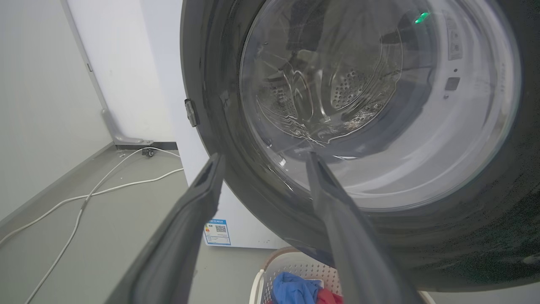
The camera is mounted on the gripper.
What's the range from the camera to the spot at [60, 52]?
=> The distance from the camera to the spot at [60, 52] comes out to 81.5 centimetres.
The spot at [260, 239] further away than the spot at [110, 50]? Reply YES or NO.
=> NO
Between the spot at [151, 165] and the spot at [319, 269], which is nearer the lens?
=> Of the spot at [319, 269] and the spot at [151, 165], the camera is closer to the spot at [319, 269].
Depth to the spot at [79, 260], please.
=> Measured from the camera, the spot at [79, 260] is 60.3 centimetres away.
